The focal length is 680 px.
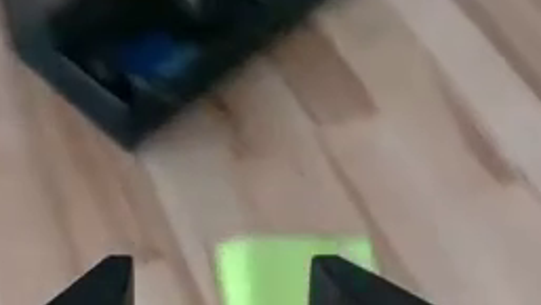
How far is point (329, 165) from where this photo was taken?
14.19 inches

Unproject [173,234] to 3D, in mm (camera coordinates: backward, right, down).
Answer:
(-324, -47, 40)

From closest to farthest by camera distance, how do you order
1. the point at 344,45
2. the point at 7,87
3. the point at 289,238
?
1. the point at 289,238
2. the point at 7,87
3. the point at 344,45

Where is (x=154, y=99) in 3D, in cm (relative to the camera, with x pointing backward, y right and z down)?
(-34.8, -6.0, -2.7)

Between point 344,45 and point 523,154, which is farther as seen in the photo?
point 344,45

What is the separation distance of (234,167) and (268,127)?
32 mm

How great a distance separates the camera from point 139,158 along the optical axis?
0.348 metres

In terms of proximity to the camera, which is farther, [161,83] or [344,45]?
[344,45]

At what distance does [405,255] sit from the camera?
335mm

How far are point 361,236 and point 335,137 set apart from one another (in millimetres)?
60

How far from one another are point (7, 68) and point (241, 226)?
163mm

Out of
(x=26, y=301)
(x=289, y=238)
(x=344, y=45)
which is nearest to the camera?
(x=26, y=301)

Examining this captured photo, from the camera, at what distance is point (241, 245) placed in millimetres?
324

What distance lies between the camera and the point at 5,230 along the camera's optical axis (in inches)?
12.33

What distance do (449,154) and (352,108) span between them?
0.056 meters

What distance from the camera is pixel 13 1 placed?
0.362 metres

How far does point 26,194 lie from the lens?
0.326 meters

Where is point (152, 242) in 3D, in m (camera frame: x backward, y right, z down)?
(-0.321, -0.057, 0.043)

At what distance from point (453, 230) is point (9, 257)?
0.215 m

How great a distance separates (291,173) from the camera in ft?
1.163

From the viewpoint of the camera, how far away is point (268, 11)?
1.308 ft

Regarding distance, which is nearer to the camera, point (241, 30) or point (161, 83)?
point (161, 83)

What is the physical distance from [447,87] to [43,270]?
0.243m
